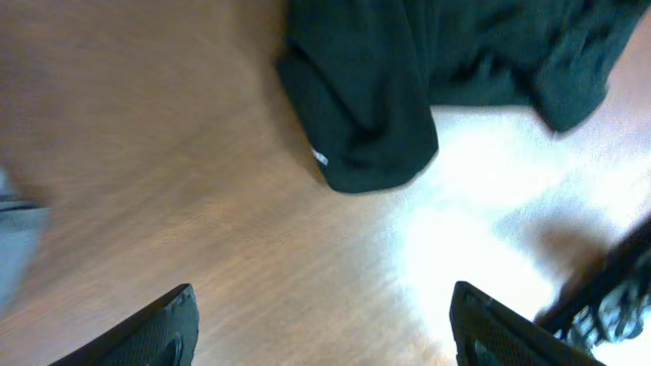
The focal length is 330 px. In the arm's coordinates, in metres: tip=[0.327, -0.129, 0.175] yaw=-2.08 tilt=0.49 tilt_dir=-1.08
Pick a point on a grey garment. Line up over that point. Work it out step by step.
Grey garment: at (23, 217)
Where the gripper would land: (262, 213)
Offset right in the picture: about -0.152 m
Offset up in the picture: about 0.004 m
Picture right, in the arm's axes = (cos(yaw), sin(yaw)) = (cos(-2.08), sin(-2.08)) = (-0.487, -0.873)
Picture up, in the arm's axes = (-sin(yaw), cos(yaw)) = (0.873, -0.487)
Move = offset right * picture right + offset up * picture up = -0.152 * (-0.487, -0.873) + 0.004 * (0.873, -0.487) = (0.078, 0.131) m
Goal = tip + move = (0.327, -0.129) + (0.078, 0.131) = (0.405, 0.002) m
Length of the move = sqrt(0.078^2 + 0.131^2) = 0.152 m
Already lined up (within 0.02 m)? 0.152 >= 0.02, so no
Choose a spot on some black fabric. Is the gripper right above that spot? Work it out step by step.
Black fabric: at (388, 57)
Where the gripper would land: (262, 213)
Offset right in the picture: about 0.088 m
Offset up in the picture: about 0.122 m
Picture right, in the arm's axes = (cos(yaw), sin(yaw)) = (cos(-2.08), sin(-2.08)) = (-0.487, -0.873)
Picture up, in the arm's axes = (-sin(yaw), cos(yaw)) = (0.873, -0.487)
Move = offset right * picture right + offset up * picture up = 0.088 * (-0.487, -0.873) + 0.122 * (0.873, -0.487) = (0.064, -0.136) m
Goal = tip + move = (0.327, -0.129) + (0.064, -0.136) = (0.391, -0.265) m
Length of the move = sqrt(0.064^2 + (-0.136)^2) = 0.150 m
Lined up (within 0.02 m)? 0.150 >= 0.02, so no
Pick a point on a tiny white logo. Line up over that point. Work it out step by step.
Tiny white logo: at (317, 154)
Where the gripper would land: (262, 213)
Offset right in the picture: about 0.040 m
Offset up in the picture: about 0.049 m
Picture right, in the arm's axes = (cos(yaw), sin(yaw)) = (cos(-2.08), sin(-2.08)) = (-0.487, -0.873)
Picture up, in the arm's axes = (-sin(yaw), cos(yaw)) = (0.873, -0.487)
Move = offset right * picture right + offset up * picture up = 0.040 * (-0.487, -0.873) + 0.049 * (0.873, -0.487) = (0.023, -0.059) m
Goal = tip + move = (0.327, -0.129) + (0.023, -0.059) = (0.350, -0.188) m
Length of the move = sqrt(0.023^2 + (-0.059)^2) = 0.063 m
Already lined up (within 0.02 m)? 0.063 >= 0.02, so no
